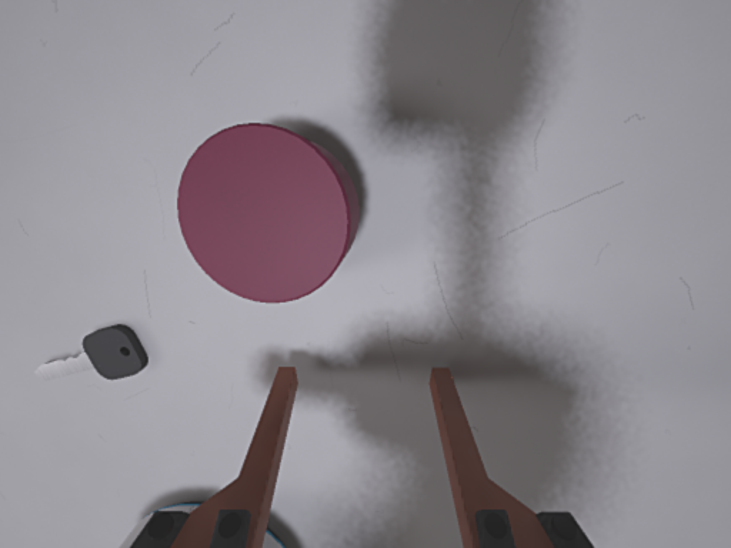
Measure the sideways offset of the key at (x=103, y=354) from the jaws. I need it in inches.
left 3.9 inches
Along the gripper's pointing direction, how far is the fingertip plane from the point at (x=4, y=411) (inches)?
0.4 inches
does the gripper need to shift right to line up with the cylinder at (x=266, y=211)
no
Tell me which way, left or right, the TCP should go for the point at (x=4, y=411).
left
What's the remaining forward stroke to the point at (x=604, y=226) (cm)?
1.4 centimeters
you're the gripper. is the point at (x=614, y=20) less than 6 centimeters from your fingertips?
no
